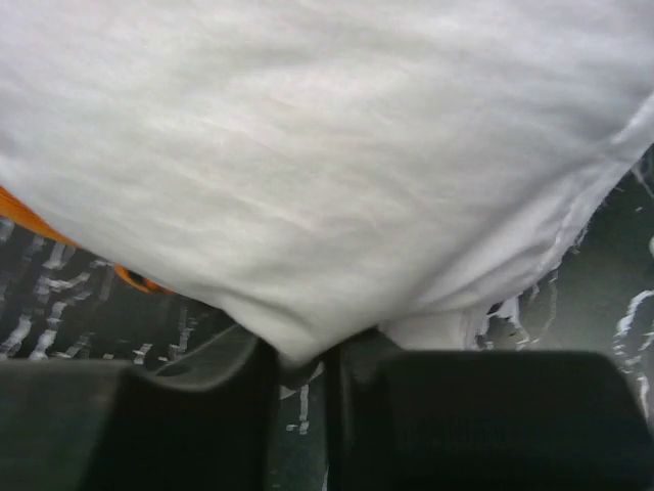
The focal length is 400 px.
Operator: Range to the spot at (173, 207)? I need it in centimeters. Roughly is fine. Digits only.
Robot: 10
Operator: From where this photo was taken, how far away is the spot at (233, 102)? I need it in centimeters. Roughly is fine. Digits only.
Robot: 9
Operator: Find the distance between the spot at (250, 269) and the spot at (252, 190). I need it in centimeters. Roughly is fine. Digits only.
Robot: 2
